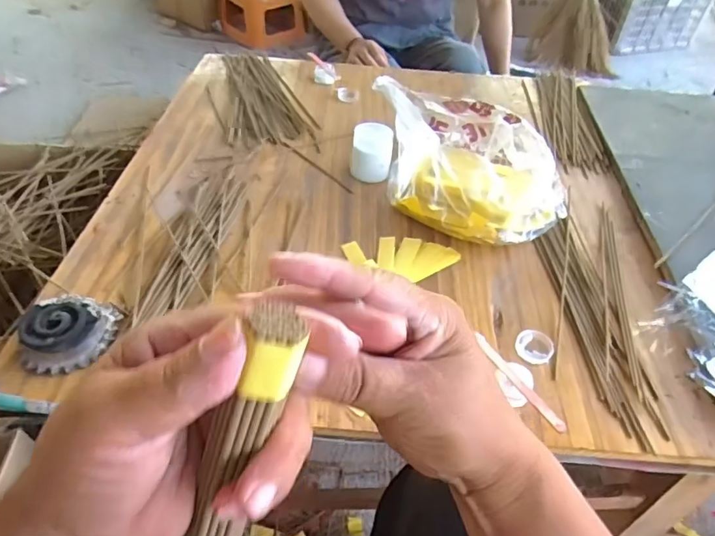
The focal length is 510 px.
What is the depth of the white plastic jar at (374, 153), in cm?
71.7
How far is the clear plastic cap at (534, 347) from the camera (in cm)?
53.3
